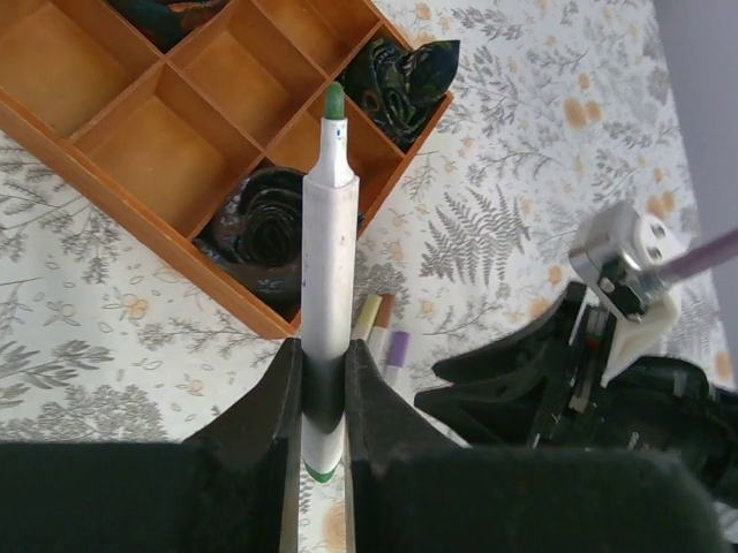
Input: From where this photo was taken, how far away is the spot at pixel (529,172) in millimetres?
Output: 552 millimetres.
Input: How far is it from the spot at pixel (281,88) over to the spot at pixel (203,240) in millimetres?
Output: 167 millimetres.
Input: Depth to the spot at pixel (571,182), please. Report lengths in millimetres.
Output: 590 millimetres.
Input: Which is farther away in this picture, the spot at pixel (426,157) or the spot at pixel (281,88)?
Output: The spot at pixel (426,157).
Input: I'd like to know the distance between the spot at pixel (219,347) and the spot at pixel (529,172). Report lengths in millimetres.
Output: 385 millimetres.
Input: I need to know if the spot at pixel (219,347) is closer than 200 millimetres to the camera. Yes or no?
Output: No.
Input: As seen in the photo, which lies farther from the camera: the spot at pixel (203,240) or the spot at pixel (465,126)?
Output: The spot at pixel (465,126).
Input: If you measured straight from the spot at pixel (426,157) to the spot at pixel (571,182) with a ruler, what would you get in millimetres?
Output: 214 millimetres.
